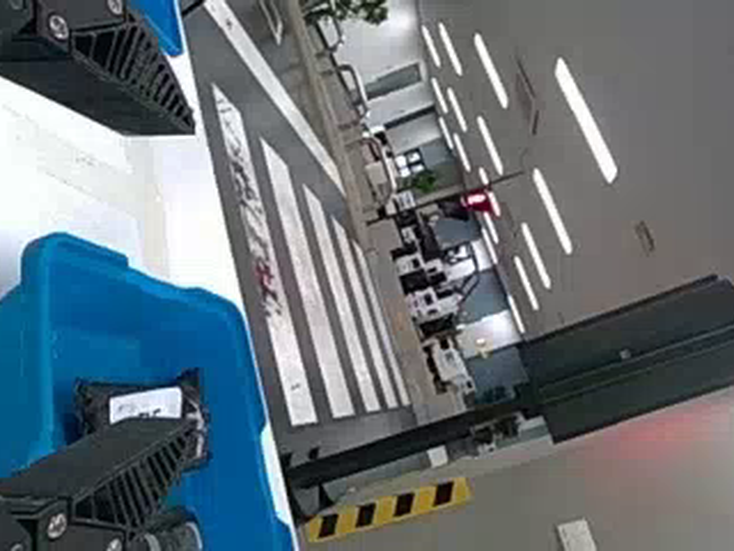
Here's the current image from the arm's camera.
Prompt: Pixel (283, 152) and pixel (297, 290): which of them is farther from the lens?
Response: pixel (283, 152)

Prompt: From where this photo was taken, how far away is pixel (352, 490)? (in m) Just the number.
Response: 2.92

Prompt: Taking depth into account, what's the distance between pixel (604, 95) and pixel (352, 490)? (in m) Just the number.
Response: 3.53

Prompt: How far away does pixel (212, 44) sit from the point where this was shot? (in m) Just the number.
Response: 3.60

Prompt: Quick one: depth of pixel (434, 520)? (in m) Just the number.
Response: 2.22

